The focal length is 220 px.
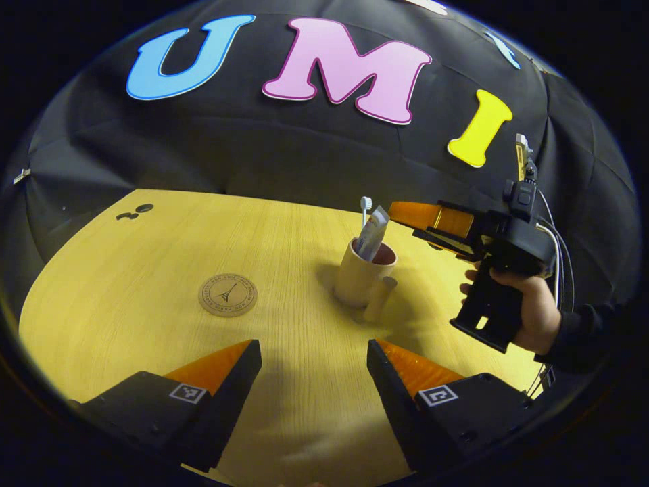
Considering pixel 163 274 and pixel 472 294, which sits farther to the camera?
pixel 163 274

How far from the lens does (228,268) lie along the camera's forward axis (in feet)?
1.130

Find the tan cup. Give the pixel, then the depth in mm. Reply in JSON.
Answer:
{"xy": [358, 274], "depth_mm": 301}

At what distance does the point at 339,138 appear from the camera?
0.466 metres

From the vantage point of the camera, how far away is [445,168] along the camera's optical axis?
520mm

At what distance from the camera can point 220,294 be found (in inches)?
11.46

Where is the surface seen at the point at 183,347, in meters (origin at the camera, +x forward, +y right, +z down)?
(0.198, -0.175, 0.146)

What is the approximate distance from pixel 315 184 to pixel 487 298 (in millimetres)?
501

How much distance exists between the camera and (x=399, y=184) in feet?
1.857

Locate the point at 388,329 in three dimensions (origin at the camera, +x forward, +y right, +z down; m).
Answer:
(0.306, 0.102, 0.152)

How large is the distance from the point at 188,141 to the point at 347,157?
42.2cm

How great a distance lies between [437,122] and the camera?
0.425 m

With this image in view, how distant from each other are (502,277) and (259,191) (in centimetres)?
58.3

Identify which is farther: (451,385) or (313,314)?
(313,314)

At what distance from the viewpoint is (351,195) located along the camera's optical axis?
589 millimetres

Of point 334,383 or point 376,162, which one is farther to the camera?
point 376,162

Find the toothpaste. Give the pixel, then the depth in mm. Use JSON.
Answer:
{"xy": [373, 233], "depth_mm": 281}

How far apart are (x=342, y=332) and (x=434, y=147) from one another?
550 millimetres

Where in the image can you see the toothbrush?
[365,206]

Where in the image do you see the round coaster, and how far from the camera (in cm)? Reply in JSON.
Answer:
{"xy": [228, 295], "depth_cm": 29.5}

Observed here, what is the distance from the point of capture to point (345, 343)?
0.269m
